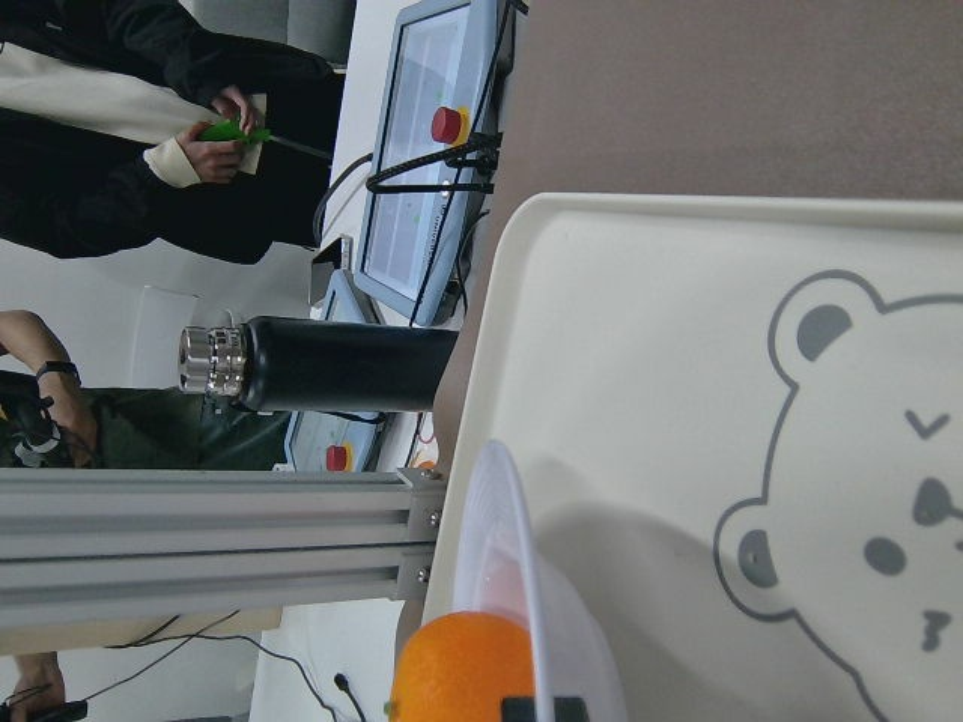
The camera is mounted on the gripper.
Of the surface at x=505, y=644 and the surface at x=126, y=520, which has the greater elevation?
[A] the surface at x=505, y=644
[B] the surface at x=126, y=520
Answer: B
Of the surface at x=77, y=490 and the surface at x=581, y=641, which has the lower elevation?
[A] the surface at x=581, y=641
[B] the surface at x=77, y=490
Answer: A
